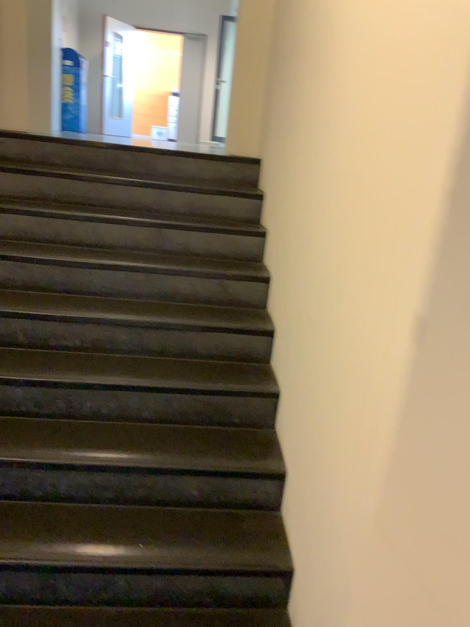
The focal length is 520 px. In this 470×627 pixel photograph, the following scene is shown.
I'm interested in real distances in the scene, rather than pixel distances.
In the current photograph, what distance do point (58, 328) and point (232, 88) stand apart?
1.95m

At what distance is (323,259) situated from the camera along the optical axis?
4.97 ft

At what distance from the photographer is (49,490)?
177 centimetres

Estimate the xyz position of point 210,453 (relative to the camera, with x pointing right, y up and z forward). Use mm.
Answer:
(-85, -531, 1881)

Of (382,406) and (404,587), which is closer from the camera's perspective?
(404,587)

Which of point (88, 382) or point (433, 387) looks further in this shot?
point (88, 382)

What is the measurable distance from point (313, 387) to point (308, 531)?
0.40 m

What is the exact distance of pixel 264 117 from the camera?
303 centimetres

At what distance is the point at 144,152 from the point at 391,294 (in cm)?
239

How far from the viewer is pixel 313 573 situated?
1.36 meters

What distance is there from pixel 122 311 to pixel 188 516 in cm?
93

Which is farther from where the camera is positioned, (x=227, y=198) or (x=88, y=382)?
(x=227, y=198)

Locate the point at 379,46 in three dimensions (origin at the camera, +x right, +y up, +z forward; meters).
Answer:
(0.33, 0.59, 1.17)

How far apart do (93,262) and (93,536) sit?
125cm

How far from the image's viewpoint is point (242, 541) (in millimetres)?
1699

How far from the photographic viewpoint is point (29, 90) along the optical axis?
3.17 m

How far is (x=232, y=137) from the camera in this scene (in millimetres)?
3316

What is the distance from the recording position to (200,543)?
1.67m

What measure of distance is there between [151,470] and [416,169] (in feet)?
4.39

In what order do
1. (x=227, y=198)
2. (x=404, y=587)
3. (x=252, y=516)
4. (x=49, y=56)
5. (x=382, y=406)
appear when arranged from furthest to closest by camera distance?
(x=49, y=56) > (x=227, y=198) > (x=252, y=516) > (x=382, y=406) > (x=404, y=587)

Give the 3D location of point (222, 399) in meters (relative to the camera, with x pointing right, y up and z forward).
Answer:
(-0.04, -0.36, 2.03)

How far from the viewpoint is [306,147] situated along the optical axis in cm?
185

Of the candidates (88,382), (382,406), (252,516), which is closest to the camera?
(382,406)
